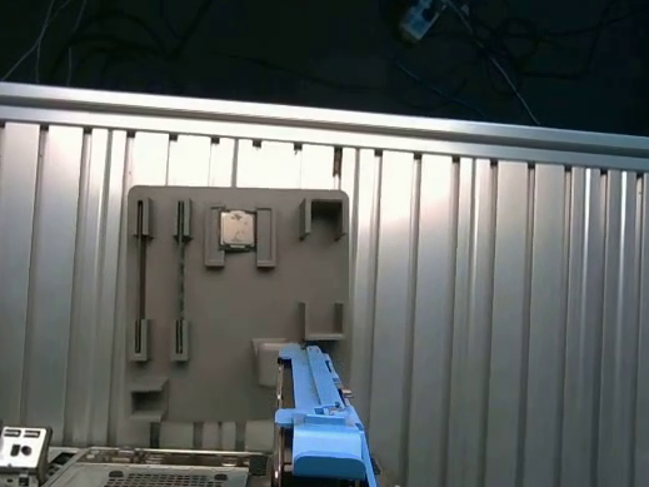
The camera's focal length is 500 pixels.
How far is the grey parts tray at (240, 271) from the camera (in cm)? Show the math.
Actual size ≈ 21.6 cm
Opposite edges: (237, 189), (237, 421)
Size in pixels = 421 - 189 = 232 px
Distance = focal length × actual size / size in pixels = 500 × 21.6 / 232 = 46.6 cm
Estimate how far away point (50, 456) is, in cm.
41.7
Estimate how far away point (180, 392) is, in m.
0.454
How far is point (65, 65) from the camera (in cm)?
128.9
